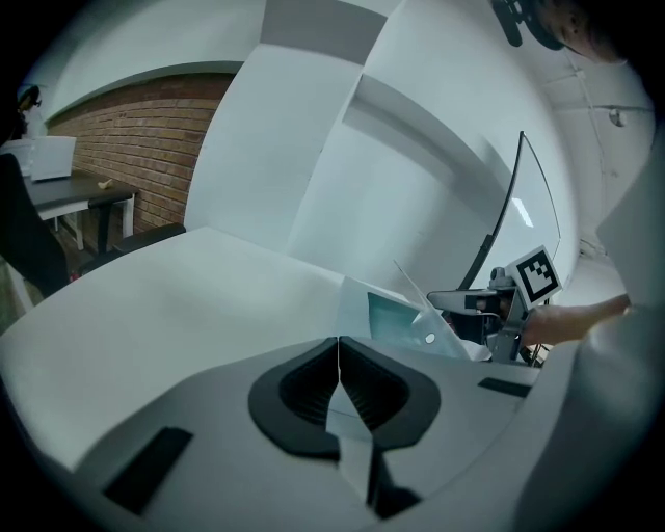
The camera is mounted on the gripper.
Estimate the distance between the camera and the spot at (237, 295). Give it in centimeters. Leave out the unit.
26.3
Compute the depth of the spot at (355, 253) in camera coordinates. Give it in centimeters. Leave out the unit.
74.0
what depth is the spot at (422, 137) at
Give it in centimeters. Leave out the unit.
56.1
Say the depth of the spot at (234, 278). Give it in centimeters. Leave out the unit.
29.8
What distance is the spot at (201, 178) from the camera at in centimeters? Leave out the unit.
39.1
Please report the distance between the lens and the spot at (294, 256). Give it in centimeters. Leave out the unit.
71.6
